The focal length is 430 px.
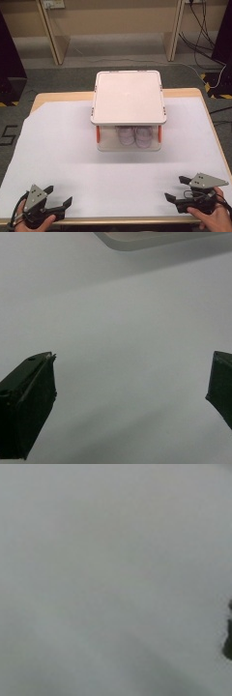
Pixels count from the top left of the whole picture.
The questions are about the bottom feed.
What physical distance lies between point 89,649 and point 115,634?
0.010 metres

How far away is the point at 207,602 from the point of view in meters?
0.151

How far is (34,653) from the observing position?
0.138m

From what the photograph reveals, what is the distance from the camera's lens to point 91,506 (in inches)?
6.85

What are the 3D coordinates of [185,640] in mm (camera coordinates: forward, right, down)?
(143, 21, 19)

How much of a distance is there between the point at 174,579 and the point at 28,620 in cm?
5.3

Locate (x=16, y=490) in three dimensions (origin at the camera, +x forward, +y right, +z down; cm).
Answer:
(17.8, -4.3, -3.9)

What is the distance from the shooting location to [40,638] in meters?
0.141

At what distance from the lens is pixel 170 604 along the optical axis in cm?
15.0

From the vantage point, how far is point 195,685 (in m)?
0.136

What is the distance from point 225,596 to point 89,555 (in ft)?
0.158

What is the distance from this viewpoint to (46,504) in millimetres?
174

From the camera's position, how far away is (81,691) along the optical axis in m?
0.132

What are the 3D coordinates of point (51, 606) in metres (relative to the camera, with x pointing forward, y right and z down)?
(0.148, -0.022, 0.009)

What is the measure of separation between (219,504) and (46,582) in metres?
0.075

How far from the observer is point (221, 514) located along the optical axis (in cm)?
17.3

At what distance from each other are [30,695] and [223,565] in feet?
0.263

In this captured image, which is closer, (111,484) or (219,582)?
(219,582)

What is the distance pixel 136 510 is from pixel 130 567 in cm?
2.8
